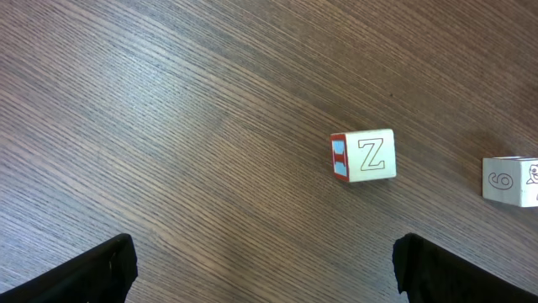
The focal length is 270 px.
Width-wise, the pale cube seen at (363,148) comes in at 3.7 centimetres.
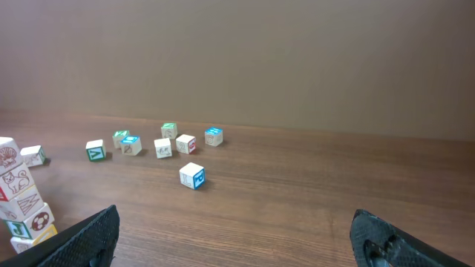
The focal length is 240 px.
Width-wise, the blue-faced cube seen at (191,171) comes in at 4.5 centimetres.
